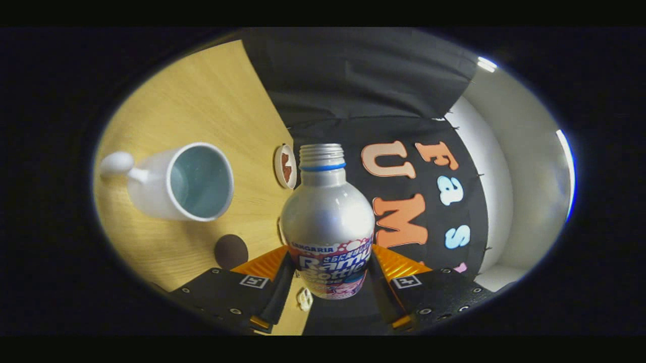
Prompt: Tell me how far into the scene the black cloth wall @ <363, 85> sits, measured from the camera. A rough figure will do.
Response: 654 millimeters.

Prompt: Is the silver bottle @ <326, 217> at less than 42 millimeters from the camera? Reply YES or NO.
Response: NO.

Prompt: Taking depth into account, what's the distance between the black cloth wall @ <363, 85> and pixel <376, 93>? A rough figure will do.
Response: 93 millimeters.

